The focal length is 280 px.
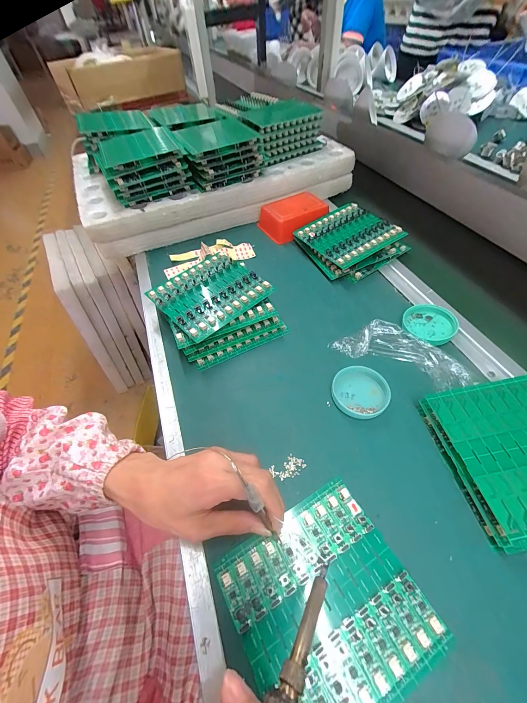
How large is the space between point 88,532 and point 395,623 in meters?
0.332

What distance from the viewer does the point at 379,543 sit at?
245 millimetres

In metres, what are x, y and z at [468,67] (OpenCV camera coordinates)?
(0.648, -0.896, 0.873)

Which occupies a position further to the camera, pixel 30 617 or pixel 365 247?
pixel 365 247

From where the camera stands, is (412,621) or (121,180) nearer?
(412,621)

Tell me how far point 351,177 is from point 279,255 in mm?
282

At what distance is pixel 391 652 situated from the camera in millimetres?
204

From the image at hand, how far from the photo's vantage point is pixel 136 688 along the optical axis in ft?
0.928

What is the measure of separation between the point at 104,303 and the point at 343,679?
0.998 metres

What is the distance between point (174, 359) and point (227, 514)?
212mm

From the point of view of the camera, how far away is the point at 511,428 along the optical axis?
0.270 metres

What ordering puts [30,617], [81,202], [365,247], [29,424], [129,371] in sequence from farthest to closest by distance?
[129,371]
[81,202]
[365,247]
[29,424]
[30,617]

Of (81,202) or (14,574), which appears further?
(81,202)

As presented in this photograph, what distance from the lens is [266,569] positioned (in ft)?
0.780

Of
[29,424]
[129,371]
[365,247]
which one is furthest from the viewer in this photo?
[129,371]

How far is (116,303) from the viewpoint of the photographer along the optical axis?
0.927 meters

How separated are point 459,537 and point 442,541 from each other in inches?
0.63

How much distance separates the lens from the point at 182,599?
329mm

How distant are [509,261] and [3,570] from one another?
31.65 inches

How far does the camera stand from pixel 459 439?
26.9 centimetres

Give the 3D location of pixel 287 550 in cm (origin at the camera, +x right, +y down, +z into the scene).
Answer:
(2.1, 17.5, 24.5)

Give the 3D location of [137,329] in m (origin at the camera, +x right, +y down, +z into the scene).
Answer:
(-0.463, -0.079, 1.021)

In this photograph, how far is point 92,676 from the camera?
0.871 feet
